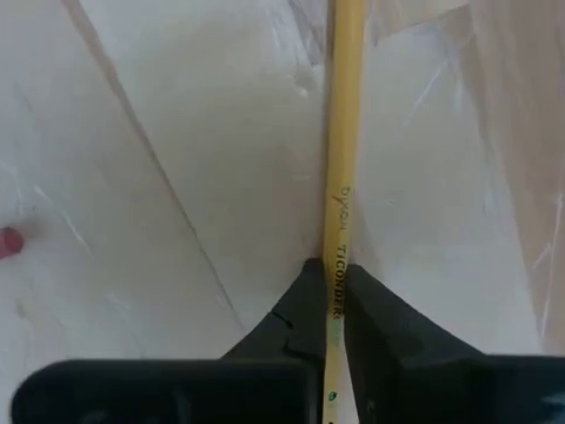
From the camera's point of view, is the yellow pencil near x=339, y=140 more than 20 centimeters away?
no

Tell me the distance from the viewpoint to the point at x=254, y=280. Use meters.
approx. 0.092 meters

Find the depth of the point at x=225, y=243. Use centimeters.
approx. 8.8 centimeters

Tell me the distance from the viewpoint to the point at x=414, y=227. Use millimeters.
approx. 92 millimeters

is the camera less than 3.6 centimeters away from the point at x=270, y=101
no

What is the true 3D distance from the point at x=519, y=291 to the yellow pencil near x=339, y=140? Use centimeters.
approx. 6.8 centimeters

